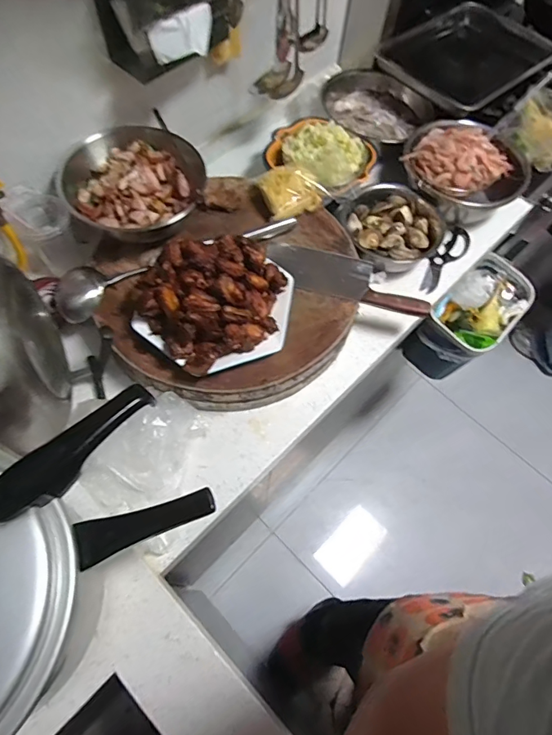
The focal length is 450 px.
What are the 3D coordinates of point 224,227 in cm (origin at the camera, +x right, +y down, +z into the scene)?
(-9.7, -26.5, 84.8)

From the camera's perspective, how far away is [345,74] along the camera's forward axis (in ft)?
3.50

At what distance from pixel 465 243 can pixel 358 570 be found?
3.468 ft

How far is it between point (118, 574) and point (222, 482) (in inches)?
7.63

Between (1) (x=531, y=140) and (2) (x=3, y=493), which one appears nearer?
(2) (x=3, y=493)

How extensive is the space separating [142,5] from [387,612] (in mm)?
1002

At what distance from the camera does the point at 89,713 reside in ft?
2.33

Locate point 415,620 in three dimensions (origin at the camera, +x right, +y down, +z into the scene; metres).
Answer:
(0.195, 0.354, 0.627)

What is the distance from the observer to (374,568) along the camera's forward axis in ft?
4.76

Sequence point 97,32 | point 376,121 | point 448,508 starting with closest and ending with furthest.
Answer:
point 97,32 < point 376,121 < point 448,508

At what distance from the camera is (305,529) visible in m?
1.48

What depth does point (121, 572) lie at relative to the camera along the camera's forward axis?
1.956 feet

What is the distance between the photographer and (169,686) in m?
0.55

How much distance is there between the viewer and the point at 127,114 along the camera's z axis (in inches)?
31.82

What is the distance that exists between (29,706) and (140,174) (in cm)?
73.4

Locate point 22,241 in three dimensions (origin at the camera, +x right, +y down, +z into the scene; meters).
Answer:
(-0.439, -0.219, 0.776)

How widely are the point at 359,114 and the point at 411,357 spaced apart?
1.962 feet

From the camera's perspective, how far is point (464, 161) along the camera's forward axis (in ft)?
2.81

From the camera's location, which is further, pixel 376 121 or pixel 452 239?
pixel 376 121

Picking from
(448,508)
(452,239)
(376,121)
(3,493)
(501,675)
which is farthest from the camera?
(448,508)

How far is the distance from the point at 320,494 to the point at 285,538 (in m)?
0.18

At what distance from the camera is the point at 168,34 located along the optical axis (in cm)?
65.6

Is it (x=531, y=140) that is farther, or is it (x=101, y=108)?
(x=531, y=140)
